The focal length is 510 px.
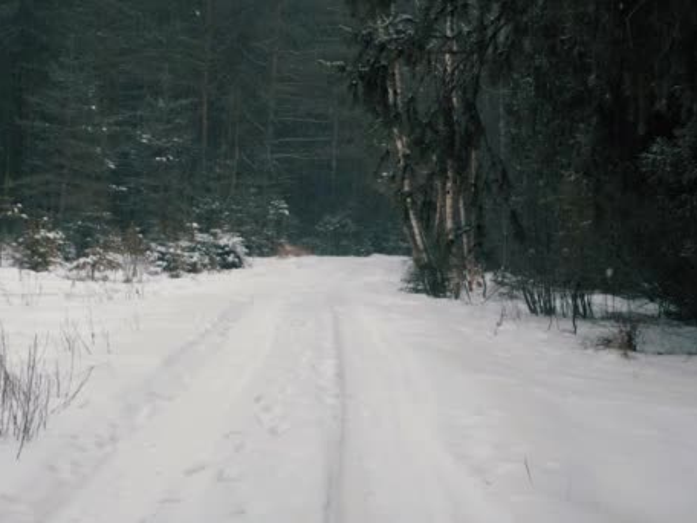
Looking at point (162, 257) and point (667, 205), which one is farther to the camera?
point (162, 257)

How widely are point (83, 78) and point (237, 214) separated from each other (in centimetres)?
908

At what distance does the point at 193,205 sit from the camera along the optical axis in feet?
78.0

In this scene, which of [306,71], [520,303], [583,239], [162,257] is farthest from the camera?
[306,71]

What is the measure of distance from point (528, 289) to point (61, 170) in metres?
21.1

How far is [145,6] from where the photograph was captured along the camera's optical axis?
31317mm

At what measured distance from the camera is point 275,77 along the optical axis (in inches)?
1262

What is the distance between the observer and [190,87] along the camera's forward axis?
98.0 feet

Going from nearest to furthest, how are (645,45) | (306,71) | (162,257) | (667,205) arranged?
(645,45) < (667,205) < (162,257) < (306,71)

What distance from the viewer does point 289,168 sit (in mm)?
34774

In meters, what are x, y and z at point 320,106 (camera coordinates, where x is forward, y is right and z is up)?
(33.59, -1.89, 10.25)

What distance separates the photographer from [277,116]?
32607 mm

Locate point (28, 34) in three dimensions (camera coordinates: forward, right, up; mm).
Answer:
(26688, -17000, 12046)

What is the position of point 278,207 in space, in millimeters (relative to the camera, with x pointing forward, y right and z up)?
(28541, -3924, 3054)

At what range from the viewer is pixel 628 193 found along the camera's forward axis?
5411 mm

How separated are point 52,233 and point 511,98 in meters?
13.0

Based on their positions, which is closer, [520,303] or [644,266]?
[644,266]

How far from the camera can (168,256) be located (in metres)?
16.8

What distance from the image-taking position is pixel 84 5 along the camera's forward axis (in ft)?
92.4

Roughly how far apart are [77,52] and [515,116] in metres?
25.4

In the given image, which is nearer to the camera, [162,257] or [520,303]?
[520,303]

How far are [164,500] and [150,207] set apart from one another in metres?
24.4

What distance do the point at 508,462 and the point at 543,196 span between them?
20.4 feet
